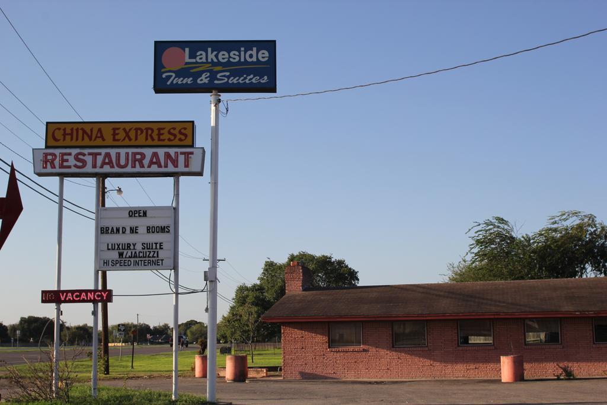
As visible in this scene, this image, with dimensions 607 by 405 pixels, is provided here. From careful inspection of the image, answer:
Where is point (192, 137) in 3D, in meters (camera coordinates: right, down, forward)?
(-2.75, -1.62, 17.11)

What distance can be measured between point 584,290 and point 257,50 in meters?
16.8

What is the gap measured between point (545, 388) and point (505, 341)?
534 centimetres

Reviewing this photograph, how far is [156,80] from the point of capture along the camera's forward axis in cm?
1811

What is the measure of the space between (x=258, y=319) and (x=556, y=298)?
132 feet

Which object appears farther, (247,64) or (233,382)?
(233,382)

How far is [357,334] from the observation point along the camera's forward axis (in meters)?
27.3

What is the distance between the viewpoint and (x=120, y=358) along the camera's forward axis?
53312 mm

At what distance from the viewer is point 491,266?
4897 cm

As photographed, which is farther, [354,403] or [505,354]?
[505,354]

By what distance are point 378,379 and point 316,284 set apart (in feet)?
151

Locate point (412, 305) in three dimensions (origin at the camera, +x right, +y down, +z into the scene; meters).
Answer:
(4.28, 4.06, 27.09)

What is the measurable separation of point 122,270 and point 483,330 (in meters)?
15.2

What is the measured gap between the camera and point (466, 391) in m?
20.3

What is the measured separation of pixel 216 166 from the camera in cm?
1722

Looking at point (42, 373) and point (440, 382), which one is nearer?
point (42, 373)

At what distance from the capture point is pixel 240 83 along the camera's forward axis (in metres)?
18.1

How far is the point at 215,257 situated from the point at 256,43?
19.2ft

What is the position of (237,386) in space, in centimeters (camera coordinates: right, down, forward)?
(-226, 630, 2358)

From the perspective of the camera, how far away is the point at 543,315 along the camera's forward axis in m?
25.1

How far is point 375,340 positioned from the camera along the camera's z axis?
27.0 metres
